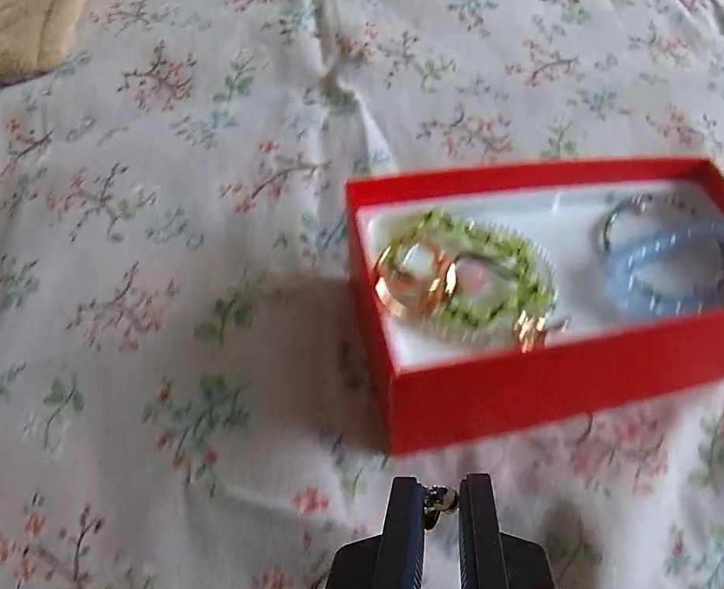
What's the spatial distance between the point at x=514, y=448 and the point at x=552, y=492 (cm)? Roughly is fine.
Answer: Roughly 2 cm in a straight line.
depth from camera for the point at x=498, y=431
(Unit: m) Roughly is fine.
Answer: It's roughly 0.21 m from the lens.
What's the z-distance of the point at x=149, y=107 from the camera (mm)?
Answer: Roughly 365 mm.
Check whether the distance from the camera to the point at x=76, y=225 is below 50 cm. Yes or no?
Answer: Yes.
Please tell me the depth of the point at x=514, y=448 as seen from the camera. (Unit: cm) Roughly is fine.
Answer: 21 cm.
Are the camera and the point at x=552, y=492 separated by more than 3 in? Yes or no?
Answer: Yes.
